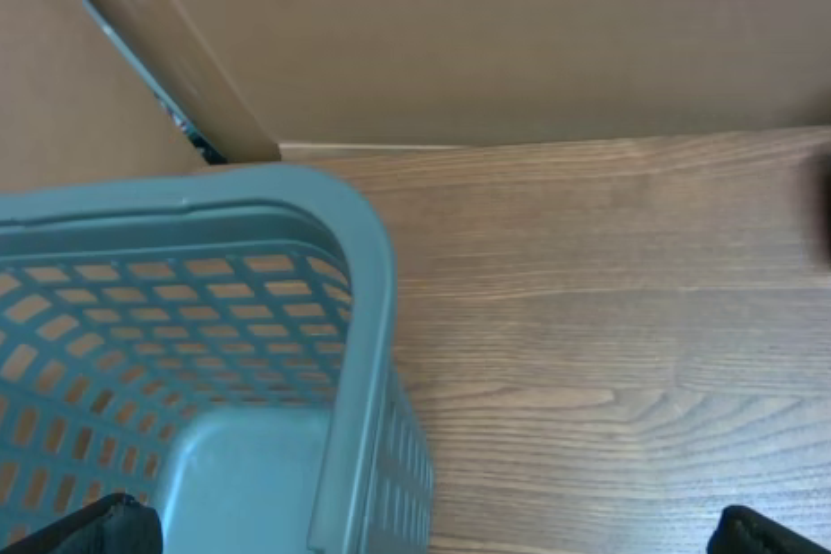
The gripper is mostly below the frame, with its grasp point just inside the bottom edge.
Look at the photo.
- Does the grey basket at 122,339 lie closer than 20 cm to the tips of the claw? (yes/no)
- no
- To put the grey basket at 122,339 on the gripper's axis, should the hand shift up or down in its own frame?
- down
